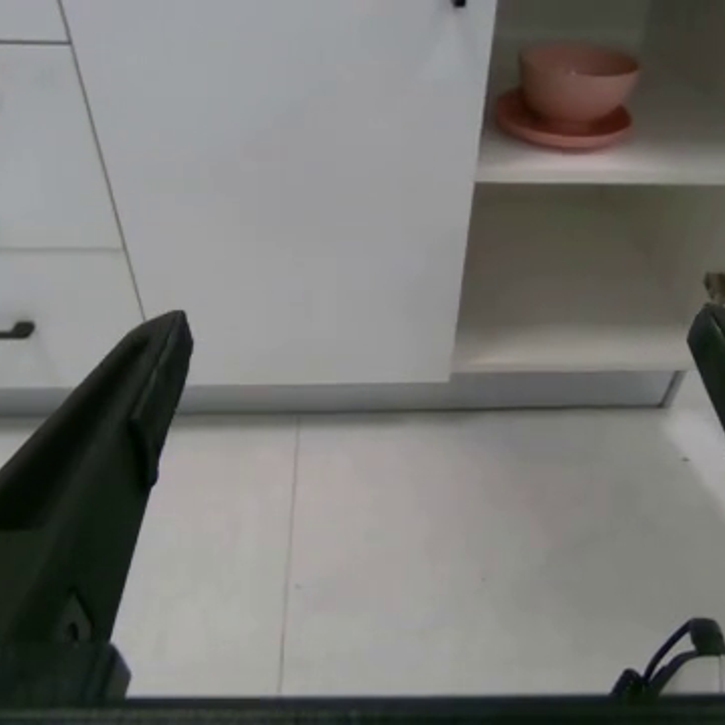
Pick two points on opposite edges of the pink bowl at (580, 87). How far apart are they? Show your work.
Actual span ≈ 12.9 cm
Edges: (522, 87), (633, 87)
Span in the image = 633 - 522 = 111 px
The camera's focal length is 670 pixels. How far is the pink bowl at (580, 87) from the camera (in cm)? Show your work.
Distance from the camera = focal length · actual span / span in the image = 670 · 12.9 / 111 = 77.9 cm
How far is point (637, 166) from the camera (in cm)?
77.0
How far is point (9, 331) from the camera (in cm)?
81.2
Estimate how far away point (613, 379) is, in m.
1.005
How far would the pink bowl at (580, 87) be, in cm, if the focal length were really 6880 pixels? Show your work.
Distance from the camera = focal length · actual span / span in the image = 6880 · 12.9 / 111 = 799.6 cm
